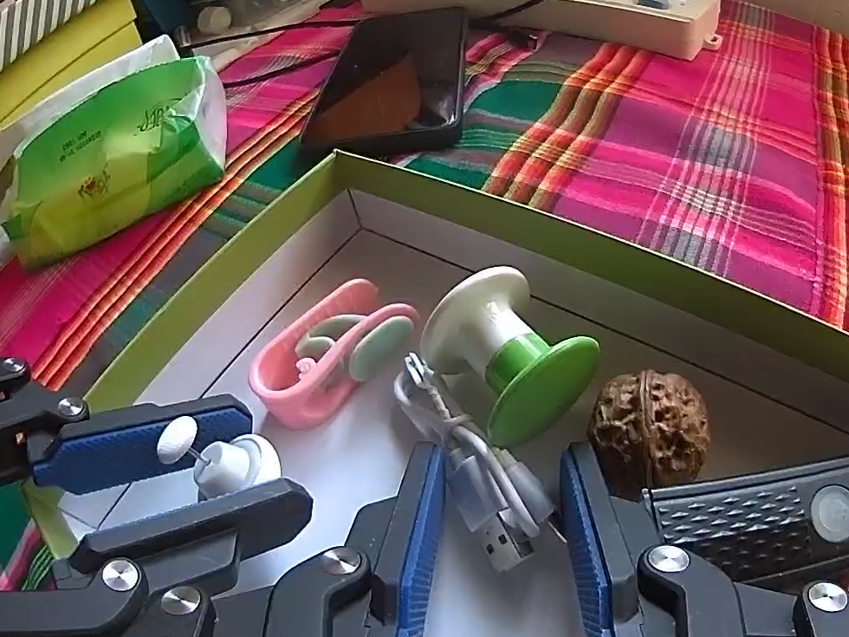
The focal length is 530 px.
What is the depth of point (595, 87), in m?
0.239
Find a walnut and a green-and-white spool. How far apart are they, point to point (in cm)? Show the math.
Walnut: pixel (648, 420), depth: about 11.2 cm
Green-and-white spool: pixel (509, 341), depth: about 12.3 cm
Difference in the image plane: about 3.4 cm
Depth difference = 12.3 - 11.2 = 1.1 cm
Distance = sqrt(difference in the image plane^2 + depth difference^2) = sqrt(3.4^2 + 1.1^2) = 3.6 cm
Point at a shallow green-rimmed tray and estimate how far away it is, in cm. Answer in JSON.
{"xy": [587, 256], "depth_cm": 13.8}
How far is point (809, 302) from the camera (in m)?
0.155
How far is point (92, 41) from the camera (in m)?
0.270
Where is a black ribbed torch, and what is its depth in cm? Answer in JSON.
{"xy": [770, 514], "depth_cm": 9.5}
